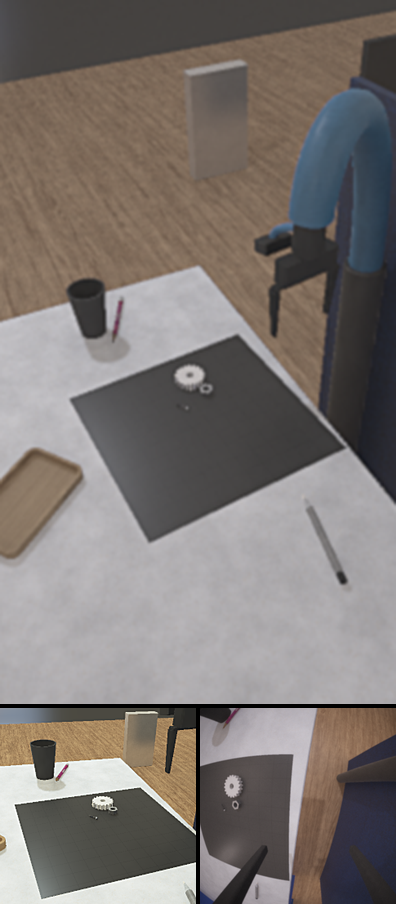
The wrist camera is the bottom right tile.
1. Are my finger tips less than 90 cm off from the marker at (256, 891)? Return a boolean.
True
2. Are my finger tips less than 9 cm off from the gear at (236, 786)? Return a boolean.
False
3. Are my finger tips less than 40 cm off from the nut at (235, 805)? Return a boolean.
True
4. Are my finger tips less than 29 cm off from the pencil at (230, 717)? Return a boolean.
False
